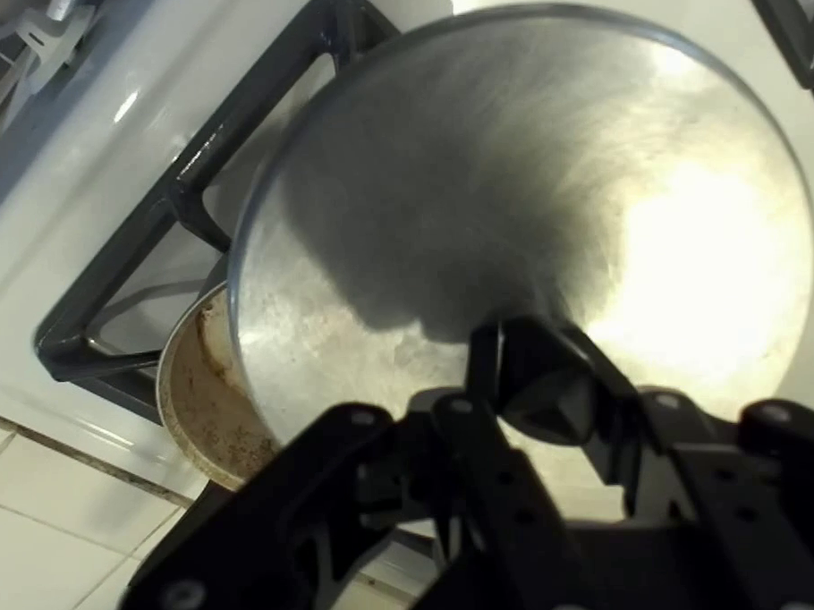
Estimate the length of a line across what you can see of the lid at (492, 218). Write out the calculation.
Actual size ≈ 14.0 cm
Endpoints: (239, 231), (808, 202)
Apparent size = √((808 − 239)² + (231 − 202)²) = 570 px
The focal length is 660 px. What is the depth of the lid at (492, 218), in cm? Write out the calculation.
Depth = focal length × actual size ÷ apparent size = 660 × 14.0 ÷ 570 = 16.2 cm
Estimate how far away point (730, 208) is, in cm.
16.2
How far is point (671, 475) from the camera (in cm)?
10.5
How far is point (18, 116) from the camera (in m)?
0.383
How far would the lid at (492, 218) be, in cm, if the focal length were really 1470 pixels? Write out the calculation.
Depth = focal length × actual size ÷ apparent size = 1470 × 14.0 ÷ 570 = 36.1 cm
